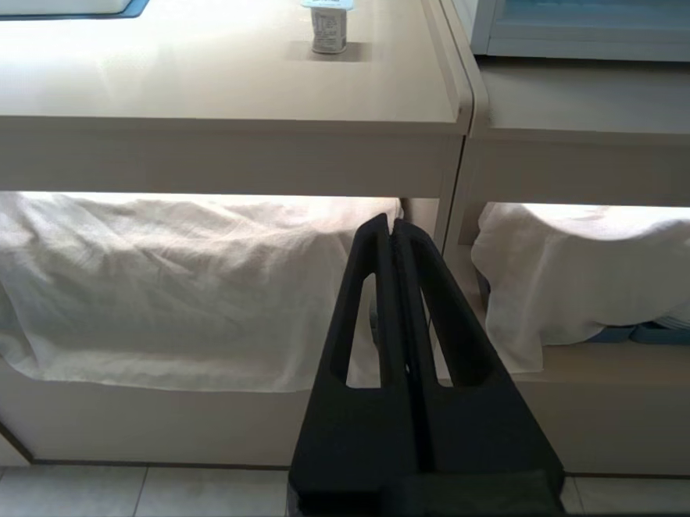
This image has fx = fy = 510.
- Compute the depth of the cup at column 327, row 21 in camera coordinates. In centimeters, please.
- ~61.6 centimeters
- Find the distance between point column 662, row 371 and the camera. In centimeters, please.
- ~89.1 centimeters
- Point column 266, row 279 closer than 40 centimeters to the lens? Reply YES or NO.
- NO
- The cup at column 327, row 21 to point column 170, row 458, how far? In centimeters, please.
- ~96.0 centimeters
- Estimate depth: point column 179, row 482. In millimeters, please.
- ~1134 millimeters
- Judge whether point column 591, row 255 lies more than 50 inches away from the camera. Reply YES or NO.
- NO
